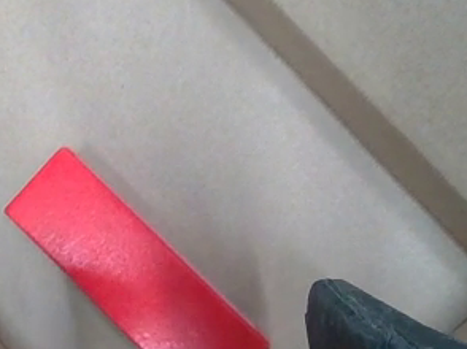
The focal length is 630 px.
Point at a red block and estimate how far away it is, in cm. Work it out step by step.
Position in the image: (124, 267)
Opposite edges: (103, 310), (167, 246)
Size in the image = sqrt((167 - 103)^2 + (310 - 246)^2) = 91 px
Real size: about 2.7 cm
Distance from the camera = focal length * real size / size in the image = 630 * 2.7 / 91 = 18.7 cm
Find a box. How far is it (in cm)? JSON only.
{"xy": [26, 21], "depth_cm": 21.0}
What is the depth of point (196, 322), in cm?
18.0
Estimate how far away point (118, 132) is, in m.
0.203
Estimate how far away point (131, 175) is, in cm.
20.2
